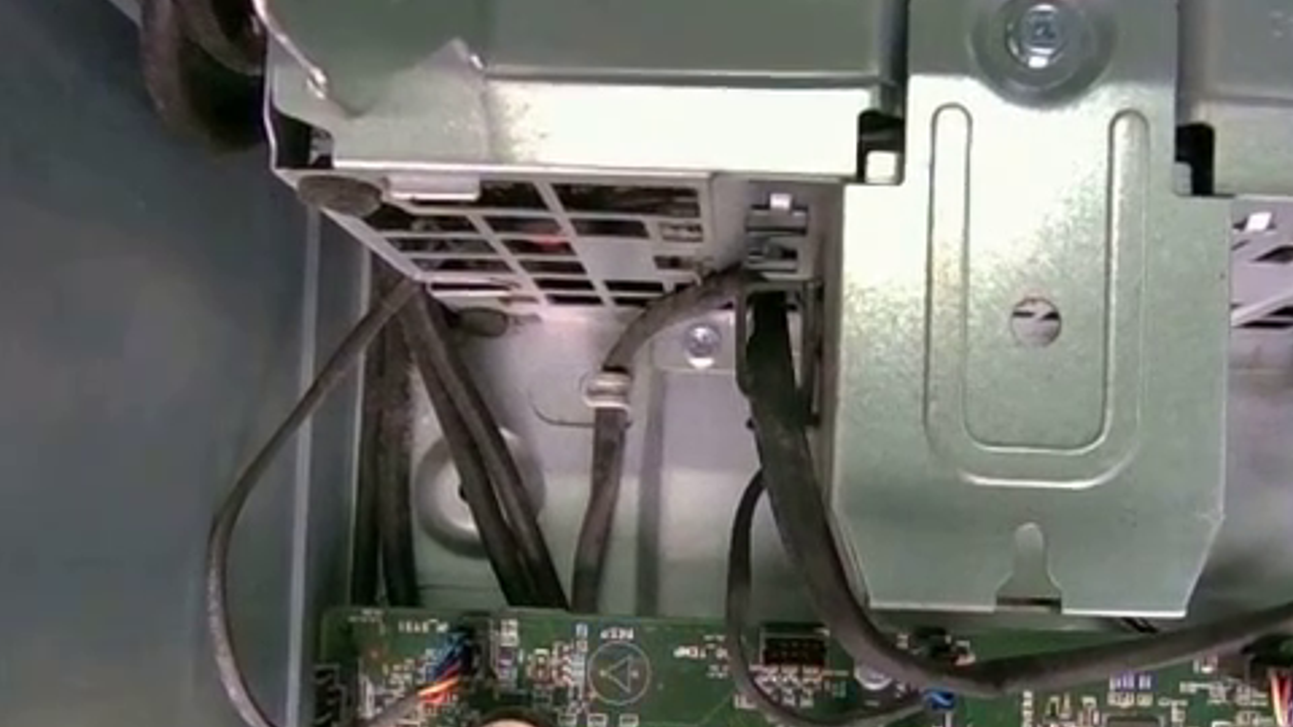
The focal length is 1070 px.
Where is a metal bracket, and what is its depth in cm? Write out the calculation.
Position in the image: (1030, 310)
Edges: (844, 257), (1227, 267)
Size in the image = √((1227 - 844)² + (267 - 257)²) = 383 px
Actual size ≈ 4.7 cm
Distance from the camera = focal length · actual size / size in the image = 1070 · 4.7 / 383 = 13.1 cm
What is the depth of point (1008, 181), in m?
0.131
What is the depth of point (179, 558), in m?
0.164
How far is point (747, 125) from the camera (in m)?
0.134
